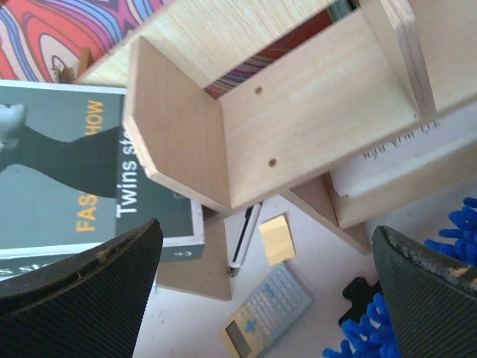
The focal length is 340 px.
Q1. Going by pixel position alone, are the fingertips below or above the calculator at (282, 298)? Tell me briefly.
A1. In the photo, the fingertips are above the calculator at (282, 298).

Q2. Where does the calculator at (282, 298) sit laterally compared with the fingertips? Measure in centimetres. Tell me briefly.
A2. About 1.8 cm right, I think.

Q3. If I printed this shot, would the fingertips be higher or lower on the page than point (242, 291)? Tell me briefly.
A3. In the shot, the fingertips appear higher than point (242, 291).

